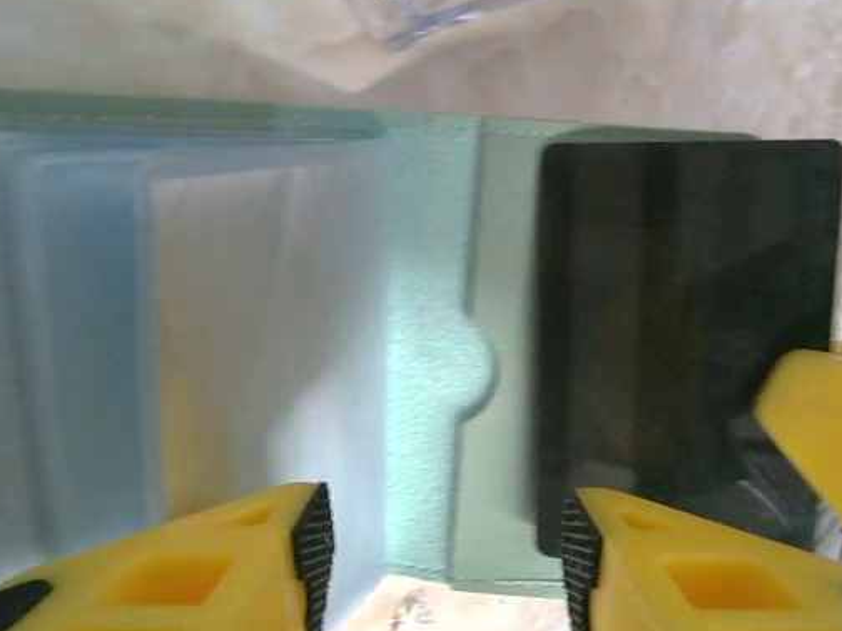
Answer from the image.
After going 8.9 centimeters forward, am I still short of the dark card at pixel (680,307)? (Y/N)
N.
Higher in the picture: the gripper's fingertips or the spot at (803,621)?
The gripper's fingertips.
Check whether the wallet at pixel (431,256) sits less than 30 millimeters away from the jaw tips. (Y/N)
N.
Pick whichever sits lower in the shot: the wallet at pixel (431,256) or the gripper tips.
The gripper tips.
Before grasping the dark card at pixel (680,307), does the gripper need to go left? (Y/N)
N.
